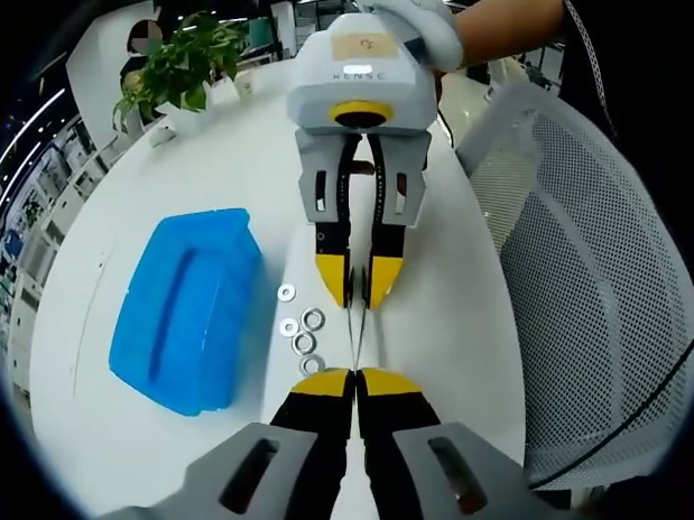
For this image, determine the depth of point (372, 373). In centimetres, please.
10.5
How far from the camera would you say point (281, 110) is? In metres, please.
0.449
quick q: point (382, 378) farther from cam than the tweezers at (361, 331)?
Nope.
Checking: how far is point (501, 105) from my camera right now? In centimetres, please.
21.7
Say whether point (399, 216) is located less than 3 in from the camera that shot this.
Nope.
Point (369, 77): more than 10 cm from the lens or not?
Nope.
